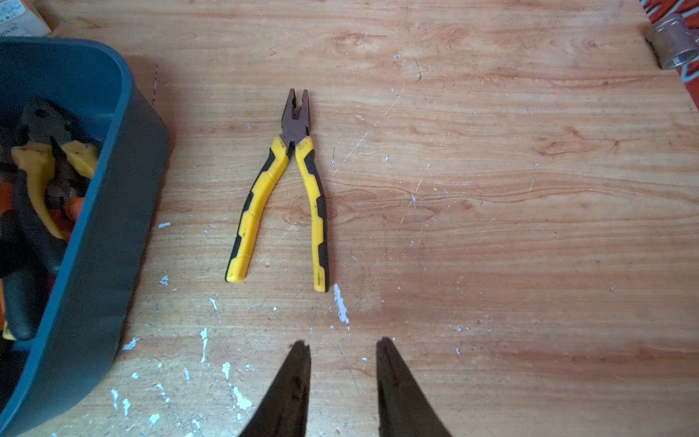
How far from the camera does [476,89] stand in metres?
0.26

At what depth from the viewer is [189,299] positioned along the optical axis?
0.19 metres

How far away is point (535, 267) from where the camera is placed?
205mm

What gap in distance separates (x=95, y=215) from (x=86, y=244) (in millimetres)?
17

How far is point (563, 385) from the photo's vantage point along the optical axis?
17.9cm

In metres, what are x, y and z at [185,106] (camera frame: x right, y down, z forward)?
(-0.155, -0.099, 0.242)

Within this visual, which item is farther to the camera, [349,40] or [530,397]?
[349,40]

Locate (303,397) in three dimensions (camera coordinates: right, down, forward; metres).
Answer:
(-0.013, 0.056, 0.080)

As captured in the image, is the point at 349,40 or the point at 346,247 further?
the point at 349,40

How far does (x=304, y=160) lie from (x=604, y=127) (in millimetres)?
309

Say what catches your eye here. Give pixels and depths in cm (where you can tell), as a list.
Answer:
- metal fitting (673,41)
- box (113,227): 16.0 cm

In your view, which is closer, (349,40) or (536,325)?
(536,325)

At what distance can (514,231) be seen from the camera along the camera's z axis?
0.21 metres

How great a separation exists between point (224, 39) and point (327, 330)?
30.1 centimetres

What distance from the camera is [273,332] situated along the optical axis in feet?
0.60

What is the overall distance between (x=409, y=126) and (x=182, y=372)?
10.55 inches

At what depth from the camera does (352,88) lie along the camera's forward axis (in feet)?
0.84

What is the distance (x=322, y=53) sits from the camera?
27.0 centimetres
